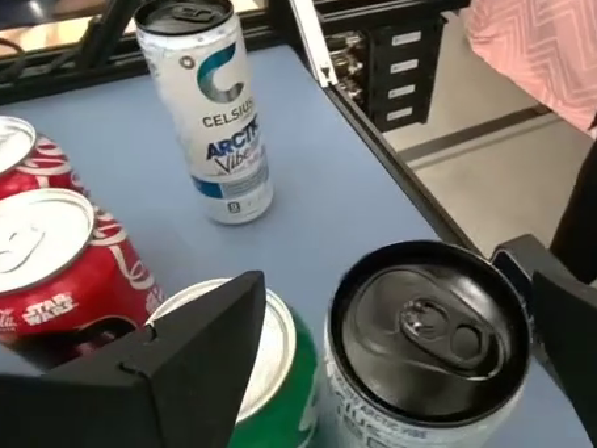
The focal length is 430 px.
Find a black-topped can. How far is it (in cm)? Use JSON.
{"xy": [427, 342], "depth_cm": 11.1}
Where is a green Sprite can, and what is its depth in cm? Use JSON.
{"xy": [278, 413], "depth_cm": 14.3}
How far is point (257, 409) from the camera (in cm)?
13.8
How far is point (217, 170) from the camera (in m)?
0.291
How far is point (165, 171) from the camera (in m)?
0.378
